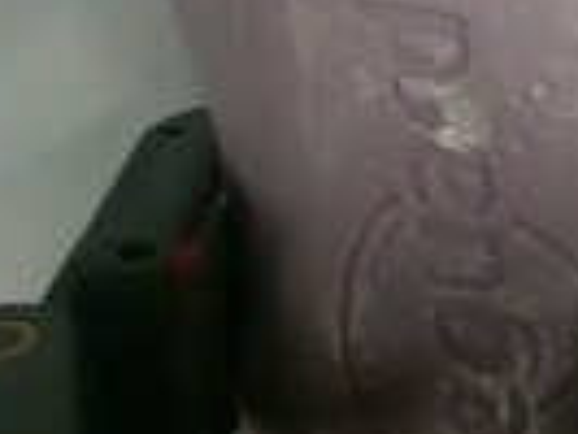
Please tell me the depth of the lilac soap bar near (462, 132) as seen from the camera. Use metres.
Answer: Approx. 0.068 metres
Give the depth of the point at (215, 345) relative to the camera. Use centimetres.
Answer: Approx. 8.0 centimetres
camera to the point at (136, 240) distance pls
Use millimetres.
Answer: Approx. 74 millimetres
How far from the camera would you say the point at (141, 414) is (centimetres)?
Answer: Approx. 7.5 centimetres
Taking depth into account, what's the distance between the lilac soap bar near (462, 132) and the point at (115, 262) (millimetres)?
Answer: Approx. 28 millimetres
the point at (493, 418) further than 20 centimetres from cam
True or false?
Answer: False
